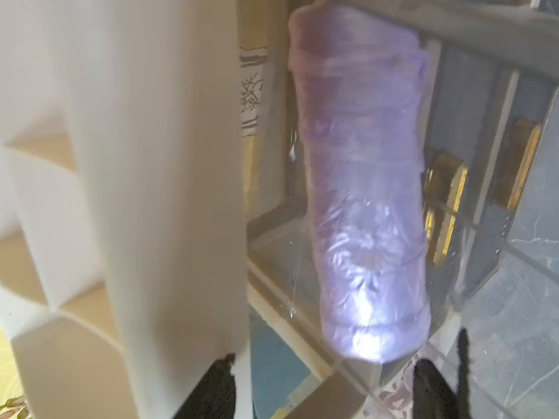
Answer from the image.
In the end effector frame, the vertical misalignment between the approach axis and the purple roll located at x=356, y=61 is 7 centimetres up.
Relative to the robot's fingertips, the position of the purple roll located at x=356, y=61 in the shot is higher.
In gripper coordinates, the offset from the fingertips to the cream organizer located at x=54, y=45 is 4 centimetres left, 8 centimetres up and 0 centimetres back.
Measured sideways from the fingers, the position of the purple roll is 1 centimetre right.
